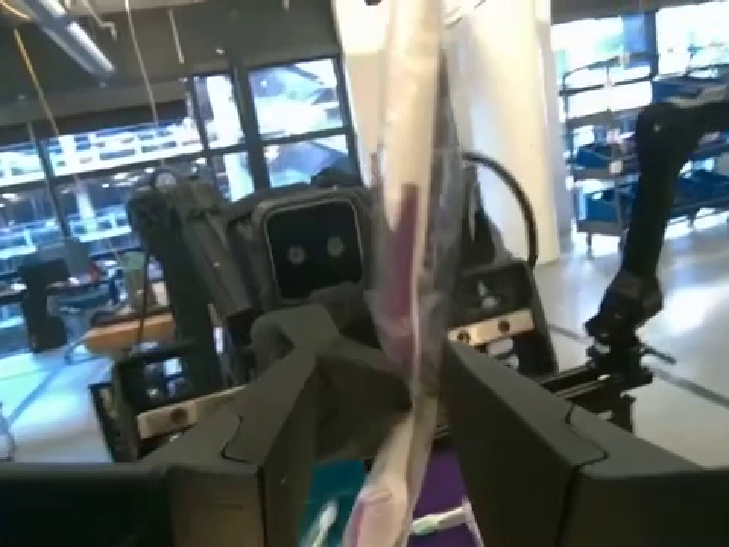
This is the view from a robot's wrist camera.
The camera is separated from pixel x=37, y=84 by 390.0 cm.
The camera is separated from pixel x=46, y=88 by 392.9 cm.
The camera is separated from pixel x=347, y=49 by 455.1 cm.
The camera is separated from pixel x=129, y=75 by 411.4 cm.
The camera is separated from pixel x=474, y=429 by 8.8 cm.
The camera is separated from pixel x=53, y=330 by 395.0 cm.
